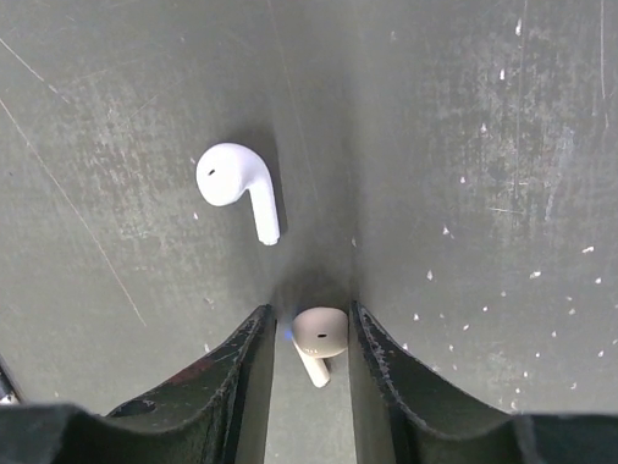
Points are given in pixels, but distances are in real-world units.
* **pixel [5, 252] to pixel [541, 77] dist:** 16.4 cm
* **measured depth of pixel [550, 12]:** 11.2 cm
* **depth reading for pixel [182, 220]:** 14.3 cm
* **pixel [541, 77] camera distance:** 11.8 cm
* **distance from camera to pixel [527, 79]:** 11.8 cm
* **viewer distance to pixel [369, 296]:** 14.7 cm
* **pixel [5, 252] z distance from camera:** 15.3 cm
* **est. distance pixel [369, 296] to pixel [527, 79]:** 7.4 cm
